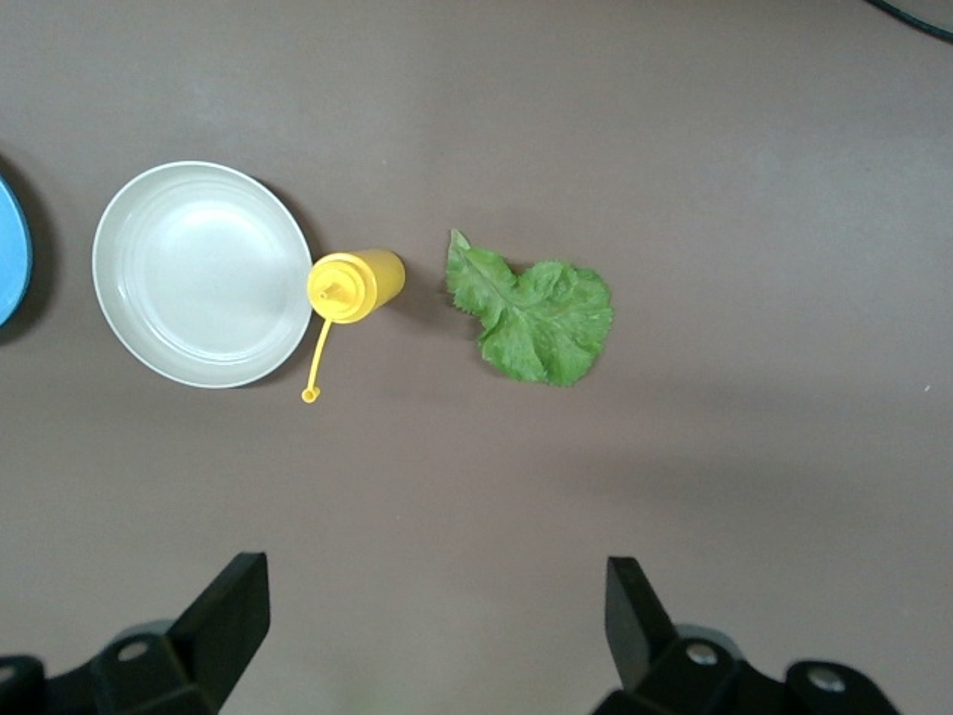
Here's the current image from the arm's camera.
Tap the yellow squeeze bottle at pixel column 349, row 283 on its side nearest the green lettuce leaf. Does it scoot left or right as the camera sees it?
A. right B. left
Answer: B
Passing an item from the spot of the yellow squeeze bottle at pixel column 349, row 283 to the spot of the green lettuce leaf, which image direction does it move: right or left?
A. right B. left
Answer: A
